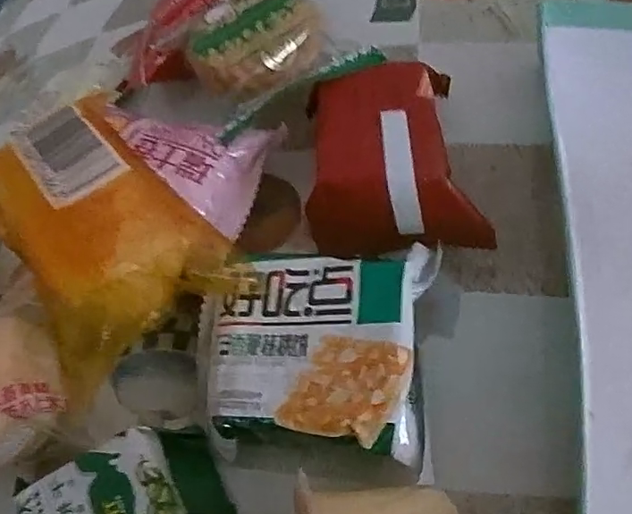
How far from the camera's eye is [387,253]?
177 millimetres

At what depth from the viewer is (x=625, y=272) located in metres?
0.151

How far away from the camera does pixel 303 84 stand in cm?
19.2

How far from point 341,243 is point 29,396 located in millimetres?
108

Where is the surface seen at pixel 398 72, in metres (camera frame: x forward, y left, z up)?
(0.188, -0.028, 0.067)

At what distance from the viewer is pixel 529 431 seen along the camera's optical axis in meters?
0.140

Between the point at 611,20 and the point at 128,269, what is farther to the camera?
the point at 611,20

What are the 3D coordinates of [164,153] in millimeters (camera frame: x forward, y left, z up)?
(187, 53, 38)

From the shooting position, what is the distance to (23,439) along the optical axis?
6.03 inches

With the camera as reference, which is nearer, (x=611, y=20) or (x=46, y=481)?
(x=46, y=481)

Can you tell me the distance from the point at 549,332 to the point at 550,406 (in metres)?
0.022

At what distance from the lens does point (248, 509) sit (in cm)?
15.0

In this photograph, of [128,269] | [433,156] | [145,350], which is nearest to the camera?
[128,269]

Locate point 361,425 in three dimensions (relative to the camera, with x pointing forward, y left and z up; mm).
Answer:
(128, -11, -40)

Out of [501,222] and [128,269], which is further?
[501,222]

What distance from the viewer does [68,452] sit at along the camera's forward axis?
7.01 inches

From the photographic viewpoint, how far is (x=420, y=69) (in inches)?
7.37

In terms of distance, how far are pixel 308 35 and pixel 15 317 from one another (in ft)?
0.458

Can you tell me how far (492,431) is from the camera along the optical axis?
0.143 metres

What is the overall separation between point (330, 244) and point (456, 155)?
0.057 metres

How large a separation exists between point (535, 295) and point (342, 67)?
10.3cm

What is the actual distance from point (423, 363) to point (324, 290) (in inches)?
1.49

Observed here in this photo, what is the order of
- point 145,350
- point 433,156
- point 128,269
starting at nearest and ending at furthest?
point 128,269
point 433,156
point 145,350
